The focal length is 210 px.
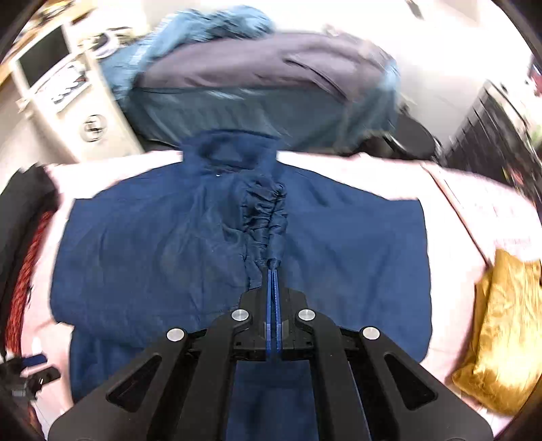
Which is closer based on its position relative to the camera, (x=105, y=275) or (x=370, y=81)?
(x=105, y=275)

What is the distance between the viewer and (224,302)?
0.197 metres

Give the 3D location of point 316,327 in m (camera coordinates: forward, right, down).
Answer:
(0.069, 0.017, 0.038)

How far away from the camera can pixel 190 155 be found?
311 millimetres

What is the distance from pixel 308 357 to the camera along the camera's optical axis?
6.4cm

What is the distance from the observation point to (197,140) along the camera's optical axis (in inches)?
12.63

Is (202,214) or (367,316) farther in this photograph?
(202,214)

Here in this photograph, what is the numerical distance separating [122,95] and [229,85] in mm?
737

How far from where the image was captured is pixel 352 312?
0.185 metres

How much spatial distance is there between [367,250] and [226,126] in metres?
0.707

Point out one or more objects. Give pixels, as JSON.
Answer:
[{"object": "white cabinet", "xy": [61, 85]}, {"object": "jacket", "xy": [152, 244]}, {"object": "golden cushion", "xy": [501, 332]}, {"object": "sleeve", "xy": [264, 210]}]

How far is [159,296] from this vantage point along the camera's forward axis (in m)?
0.198

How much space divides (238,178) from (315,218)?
0.117 m

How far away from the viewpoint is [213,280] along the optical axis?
0.206m

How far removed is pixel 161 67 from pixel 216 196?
1.011m

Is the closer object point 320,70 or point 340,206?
point 340,206

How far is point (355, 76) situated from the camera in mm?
436

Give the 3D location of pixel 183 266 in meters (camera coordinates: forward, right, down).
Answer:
(0.215, -0.098, 0.048)
